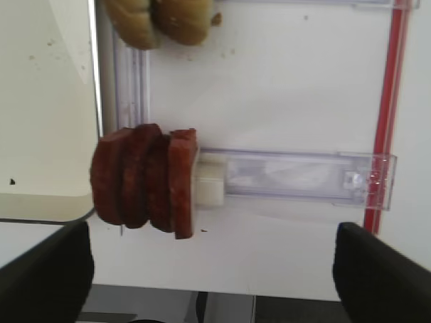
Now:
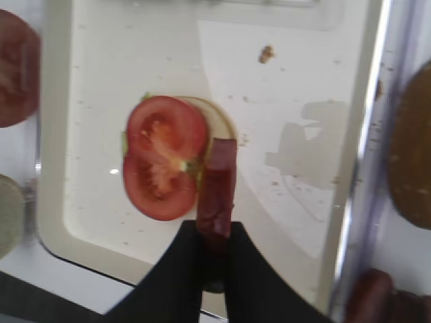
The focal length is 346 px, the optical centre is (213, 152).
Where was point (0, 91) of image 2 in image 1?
out of view
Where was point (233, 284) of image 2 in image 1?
on the gripper
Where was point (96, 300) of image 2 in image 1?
out of view
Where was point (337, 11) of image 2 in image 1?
out of view
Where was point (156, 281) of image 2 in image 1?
on the gripper
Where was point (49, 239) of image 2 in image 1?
out of view
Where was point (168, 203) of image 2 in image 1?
out of view
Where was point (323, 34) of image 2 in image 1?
out of view
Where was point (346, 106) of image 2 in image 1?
out of view
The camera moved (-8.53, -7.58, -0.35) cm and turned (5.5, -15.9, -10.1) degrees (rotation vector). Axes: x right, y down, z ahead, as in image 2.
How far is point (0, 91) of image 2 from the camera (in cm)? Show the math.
Match in image 1: out of view, so can't triangulate
Estimated depth ≈ 28.7 cm
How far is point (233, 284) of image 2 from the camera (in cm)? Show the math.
Match in image 1: it moves with the camera, so can't triangulate
Estimated depth ≈ 7.9 cm
